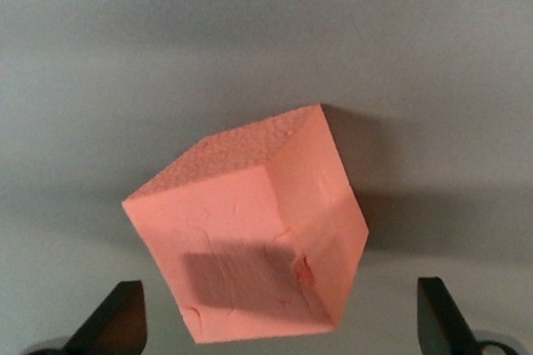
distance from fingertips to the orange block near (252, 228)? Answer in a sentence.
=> From the end effector fingertips to the orange block near (252, 228) it is 4 cm.
